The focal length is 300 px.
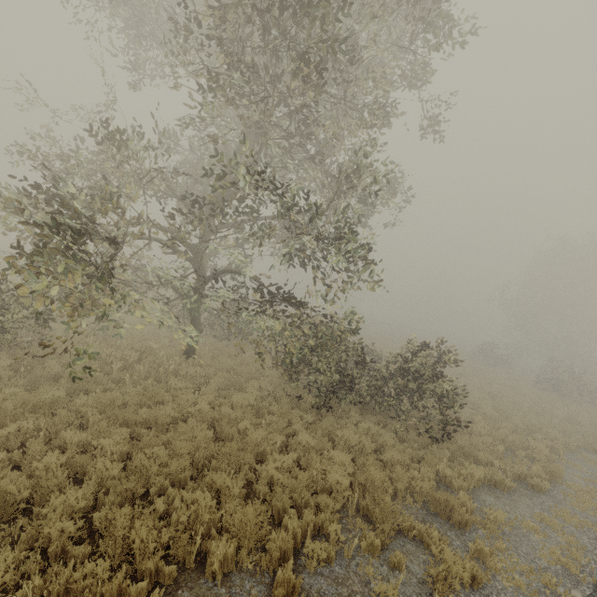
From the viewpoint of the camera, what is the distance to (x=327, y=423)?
976 cm

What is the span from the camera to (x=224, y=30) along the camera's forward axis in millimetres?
6246

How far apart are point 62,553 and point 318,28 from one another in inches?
504

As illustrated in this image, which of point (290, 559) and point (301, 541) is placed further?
point (301, 541)

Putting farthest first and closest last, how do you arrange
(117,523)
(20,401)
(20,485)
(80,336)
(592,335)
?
(592,335)
(80,336)
(20,401)
(20,485)
(117,523)

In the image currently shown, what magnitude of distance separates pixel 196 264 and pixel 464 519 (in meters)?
11.5

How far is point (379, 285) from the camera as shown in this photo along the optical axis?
28.8 ft

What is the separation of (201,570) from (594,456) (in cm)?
1799

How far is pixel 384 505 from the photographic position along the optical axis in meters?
6.12

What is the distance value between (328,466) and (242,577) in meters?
3.27

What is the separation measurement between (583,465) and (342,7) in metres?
17.8

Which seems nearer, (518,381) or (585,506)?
(585,506)

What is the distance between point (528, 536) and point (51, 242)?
1281cm

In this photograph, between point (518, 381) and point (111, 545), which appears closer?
point (111, 545)

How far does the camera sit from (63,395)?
303 inches

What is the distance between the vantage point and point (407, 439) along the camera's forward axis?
1045 cm

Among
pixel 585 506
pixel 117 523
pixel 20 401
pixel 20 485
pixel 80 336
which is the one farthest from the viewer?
pixel 80 336

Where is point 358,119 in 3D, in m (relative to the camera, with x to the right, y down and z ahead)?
(1.83, -5.43, 9.07)

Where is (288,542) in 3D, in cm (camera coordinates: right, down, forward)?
(-16, 408, 499)

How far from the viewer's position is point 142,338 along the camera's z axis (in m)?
13.5

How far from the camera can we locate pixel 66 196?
5.88m

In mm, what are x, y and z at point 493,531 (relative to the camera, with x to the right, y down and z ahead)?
(4529, 5394, 6918)
